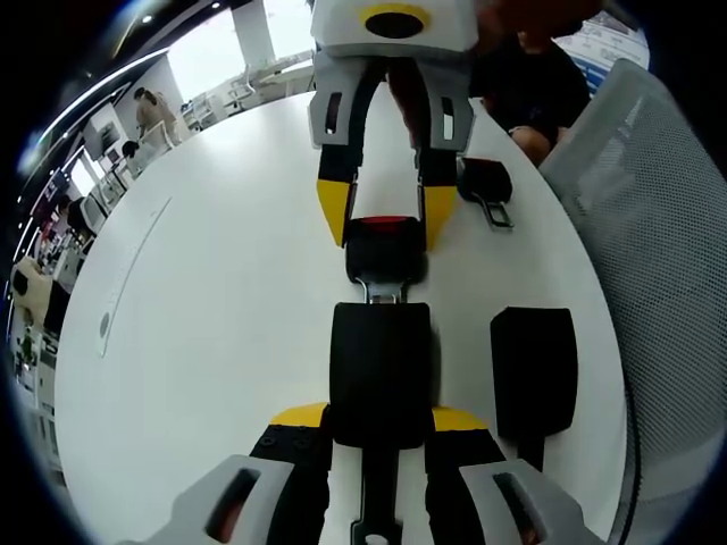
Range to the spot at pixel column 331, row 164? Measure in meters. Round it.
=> 0.13 m
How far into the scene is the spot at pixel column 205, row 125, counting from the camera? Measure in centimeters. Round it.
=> 244 cm
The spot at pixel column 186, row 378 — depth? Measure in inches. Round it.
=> 5 in
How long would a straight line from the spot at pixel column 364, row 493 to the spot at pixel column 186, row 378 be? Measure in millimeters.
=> 153 mm
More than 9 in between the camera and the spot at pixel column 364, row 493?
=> no
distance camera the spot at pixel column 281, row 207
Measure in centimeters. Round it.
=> 22 cm
